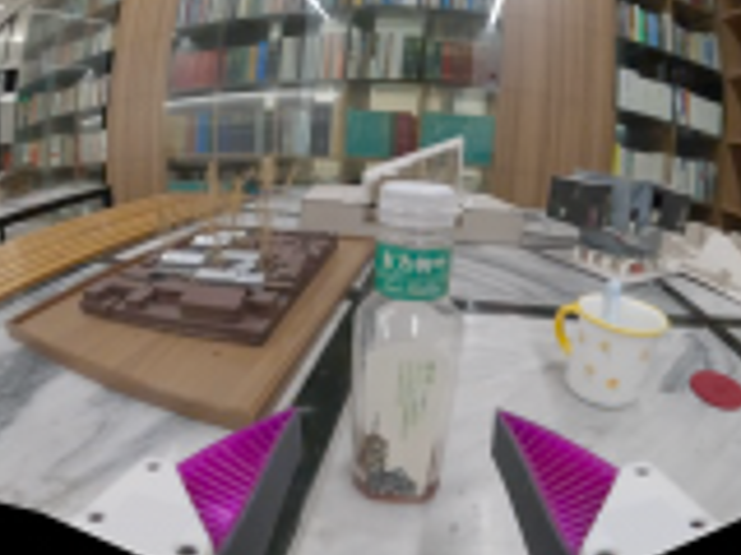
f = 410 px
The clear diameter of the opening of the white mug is 84 mm.
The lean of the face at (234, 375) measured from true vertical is 89°.
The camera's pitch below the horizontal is 19°.
